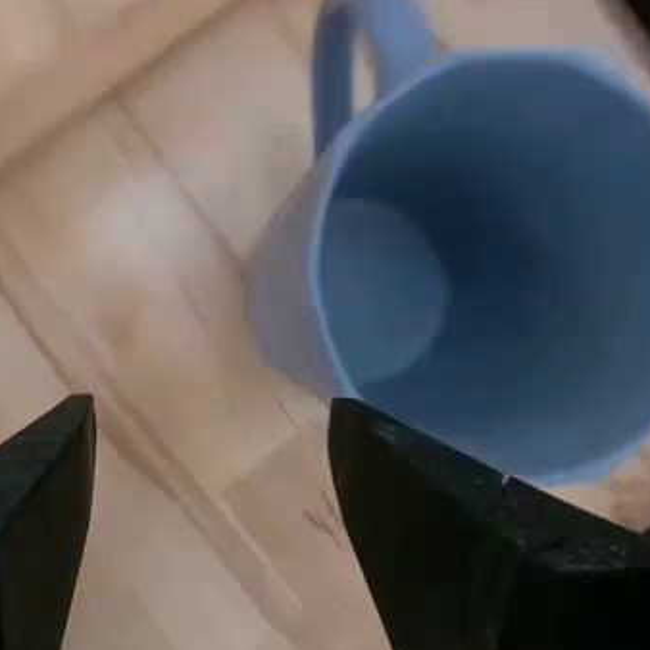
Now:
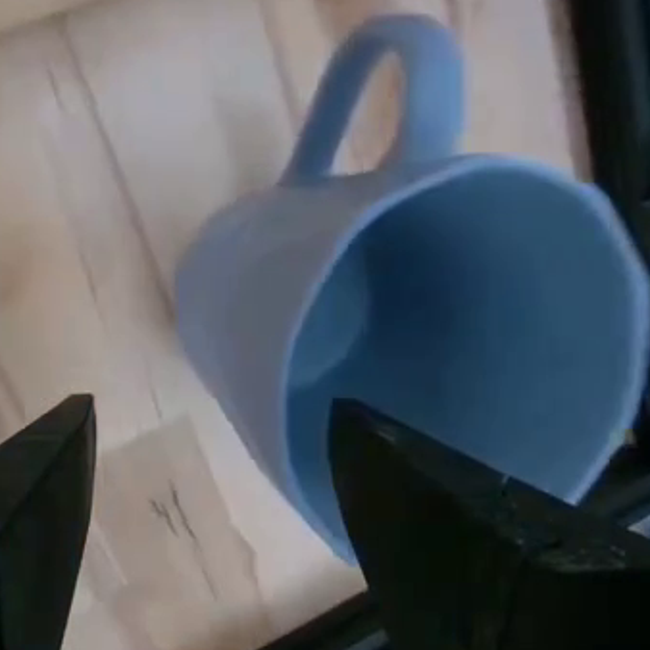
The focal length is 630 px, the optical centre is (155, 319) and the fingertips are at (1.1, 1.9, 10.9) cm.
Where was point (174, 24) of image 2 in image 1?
[216, 79]
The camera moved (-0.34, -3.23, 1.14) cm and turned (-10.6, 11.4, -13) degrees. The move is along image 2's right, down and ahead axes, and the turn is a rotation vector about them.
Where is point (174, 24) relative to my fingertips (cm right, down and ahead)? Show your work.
In image 1: (216, 79)
Lens distortion: small
Corrected for the turn = (216, 79) rotated by (10.6, -11.4, 13) degrees = (162, -55)
Shift in y = -55 - 24 = -79 px
Pixels from centre = -55 - 319 = -374 px
Depth = (focal length × move down - pixels from centre × move ahead) / shift = (630 × (-3.23) - (-374) × 1.14) / (-79) = (-2034.9 - (-426.36)) / (-79) = -1608.54 / (-79) = 20.4 cm
Right of the camera = (x - centre x) × depth / focal length = (174 - 155) × 20.4 / 630 = 0.6 cm
Down from the camera = (y - centre y) × depth / focal length = (24 - 319) × 20.4 / 630 = -9.6 cm
Offset = (right, down, depth) - fingertips = (0.6, -9.6, 20.4) - (1.1, 1.9, 10.9) = (-0.5, -11.5, 9.5) cm
Between the fingers? no
